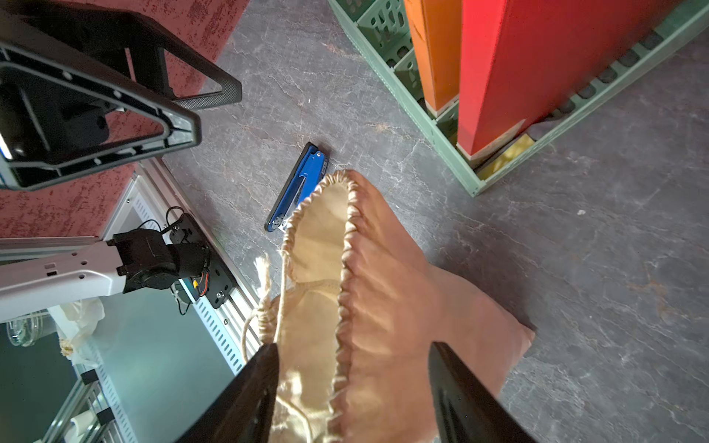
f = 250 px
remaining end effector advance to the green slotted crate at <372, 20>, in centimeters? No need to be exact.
roughly 33 cm

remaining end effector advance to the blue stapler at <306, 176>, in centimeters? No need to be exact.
roughly 32 cm

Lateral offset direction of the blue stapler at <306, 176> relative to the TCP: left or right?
left

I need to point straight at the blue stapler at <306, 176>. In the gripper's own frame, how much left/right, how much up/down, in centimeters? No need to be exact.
left: 7 cm, then down: 4 cm

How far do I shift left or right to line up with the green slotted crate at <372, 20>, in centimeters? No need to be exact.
right: 3 cm

